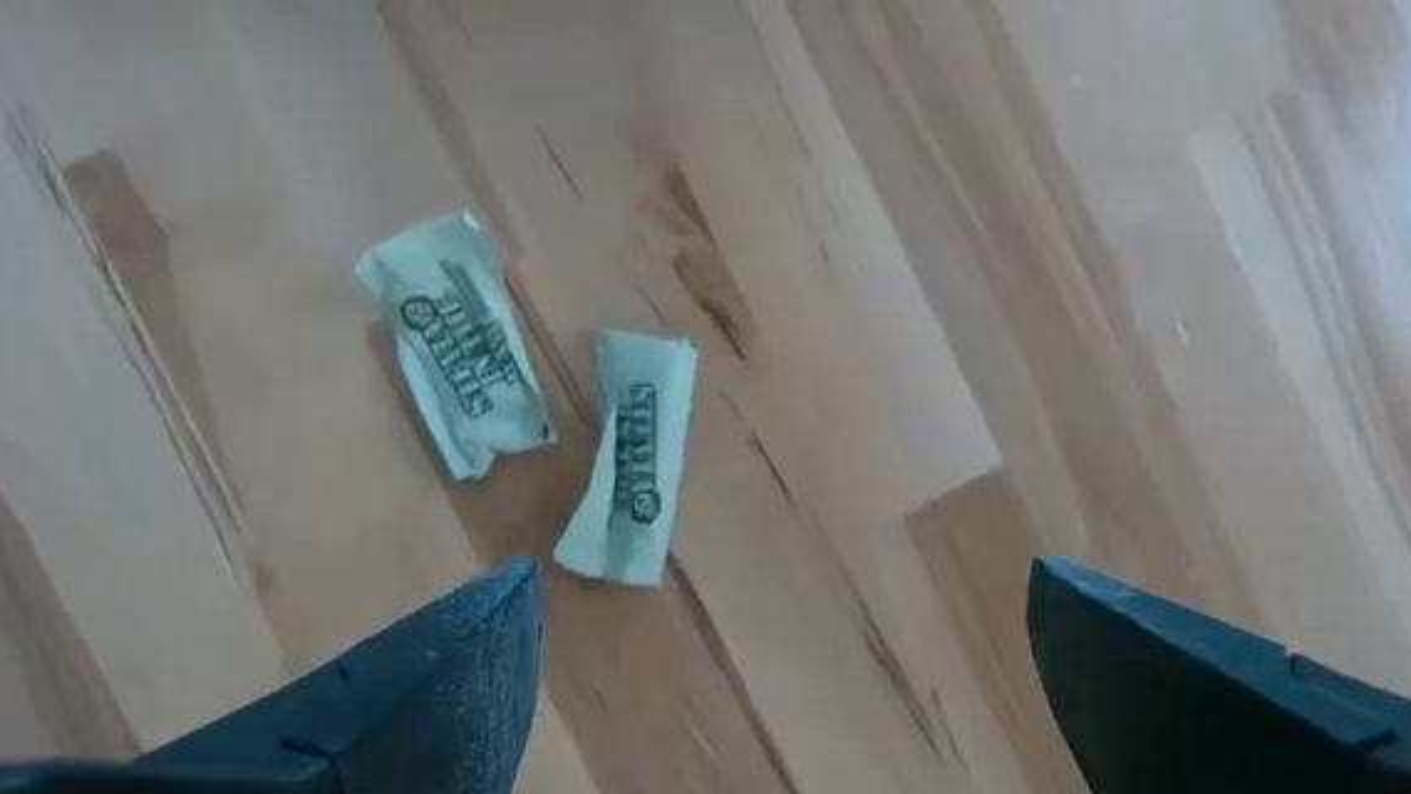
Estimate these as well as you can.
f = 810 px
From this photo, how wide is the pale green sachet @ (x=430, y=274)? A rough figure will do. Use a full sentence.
Measured across, the pale green sachet @ (x=430, y=274) comes to 3 centimeters.

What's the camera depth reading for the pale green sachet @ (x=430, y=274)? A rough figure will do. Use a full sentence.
From the viewpoint of this photo, the pale green sachet @ (x=430, y=274) is 19 centimeters away.

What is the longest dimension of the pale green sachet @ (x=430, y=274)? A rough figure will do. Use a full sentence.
Lengthwise, the pale green sachet @ (x=430, y=274) comes in at around 6 centimeters.

